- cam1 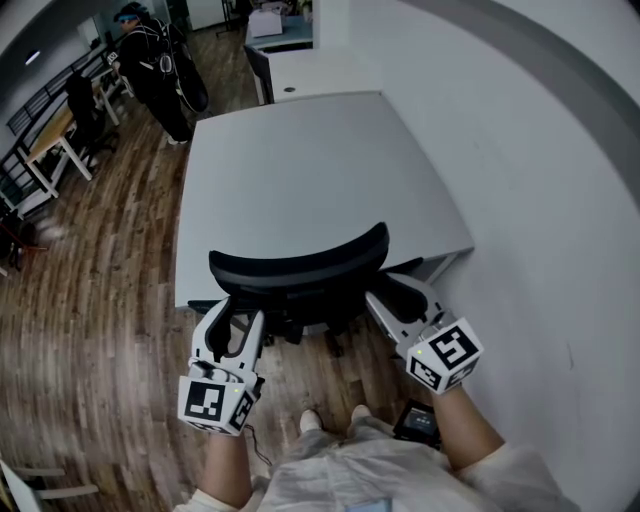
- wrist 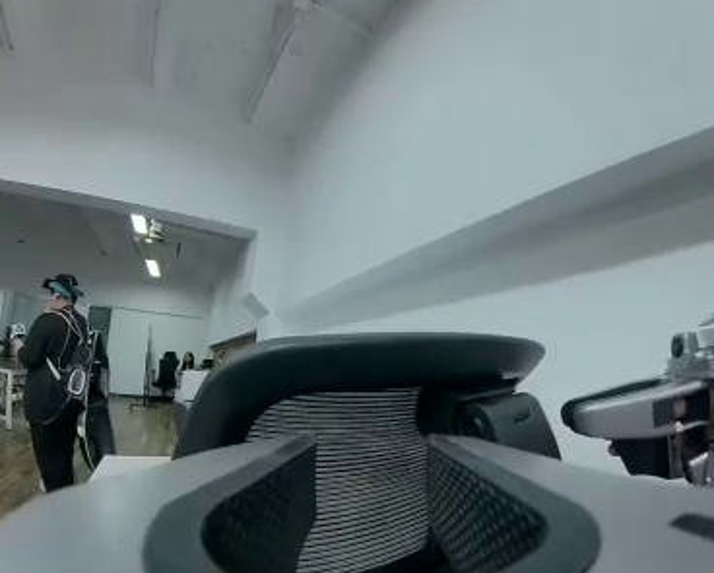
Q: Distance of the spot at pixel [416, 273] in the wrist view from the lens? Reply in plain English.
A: That's 1.06m.
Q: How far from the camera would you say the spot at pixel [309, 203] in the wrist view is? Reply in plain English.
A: I'd say 1.80m.
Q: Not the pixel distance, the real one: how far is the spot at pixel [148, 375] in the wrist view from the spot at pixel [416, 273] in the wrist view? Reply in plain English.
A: Around 4.89m.
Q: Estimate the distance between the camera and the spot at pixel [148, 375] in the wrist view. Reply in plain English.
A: Looks like 4.06m.
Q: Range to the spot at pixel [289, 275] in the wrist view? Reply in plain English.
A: The camera is 1.86m from the spot at pixel [289, 275] in the wrist view.
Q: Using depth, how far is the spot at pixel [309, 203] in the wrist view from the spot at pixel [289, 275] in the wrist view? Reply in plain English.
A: About 0.47m.
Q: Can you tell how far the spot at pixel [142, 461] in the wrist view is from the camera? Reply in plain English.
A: It's 0.80m away.
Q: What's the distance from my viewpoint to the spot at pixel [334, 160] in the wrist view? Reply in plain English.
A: Approximately 1.58m.
